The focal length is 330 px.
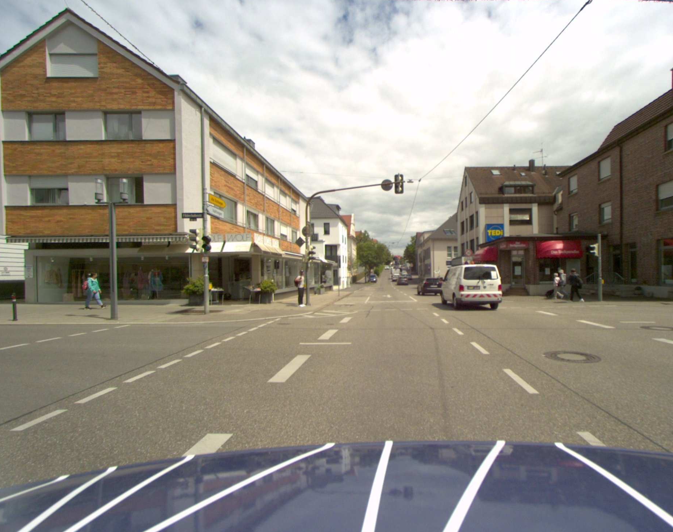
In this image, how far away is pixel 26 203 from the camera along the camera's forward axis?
16.9m

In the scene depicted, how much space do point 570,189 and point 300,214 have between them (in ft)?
80.5

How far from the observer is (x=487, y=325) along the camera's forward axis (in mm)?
9472

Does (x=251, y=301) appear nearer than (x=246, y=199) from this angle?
Yes

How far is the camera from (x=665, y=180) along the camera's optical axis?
48.1 feet

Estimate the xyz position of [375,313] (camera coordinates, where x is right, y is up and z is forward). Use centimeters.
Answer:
(184, -206, 1415)

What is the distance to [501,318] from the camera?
11.0 metres

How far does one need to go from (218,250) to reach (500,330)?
12.6 meters

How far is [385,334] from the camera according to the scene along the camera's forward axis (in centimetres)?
864

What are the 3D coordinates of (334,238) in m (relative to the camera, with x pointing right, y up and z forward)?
(0.31, 3.75, 45.66)

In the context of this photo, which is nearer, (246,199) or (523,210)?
(246,199)

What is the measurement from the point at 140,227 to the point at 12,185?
589 cm

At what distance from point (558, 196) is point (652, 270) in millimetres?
21122

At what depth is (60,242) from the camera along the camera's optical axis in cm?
1666

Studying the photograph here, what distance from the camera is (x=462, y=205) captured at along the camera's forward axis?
45.0 m

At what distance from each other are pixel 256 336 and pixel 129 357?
8.92 ft

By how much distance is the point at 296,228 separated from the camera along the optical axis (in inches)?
1318

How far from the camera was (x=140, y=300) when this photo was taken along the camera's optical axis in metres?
19.6

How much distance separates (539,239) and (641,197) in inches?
227

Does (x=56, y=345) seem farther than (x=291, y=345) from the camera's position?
Yes

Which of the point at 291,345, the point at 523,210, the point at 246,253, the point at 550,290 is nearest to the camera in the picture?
the point at 291,345

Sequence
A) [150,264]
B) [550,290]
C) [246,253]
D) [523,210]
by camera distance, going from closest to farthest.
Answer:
[246,253], [550,290], [150,264], [523,210]

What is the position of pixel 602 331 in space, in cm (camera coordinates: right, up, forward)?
(713, -175, 772)
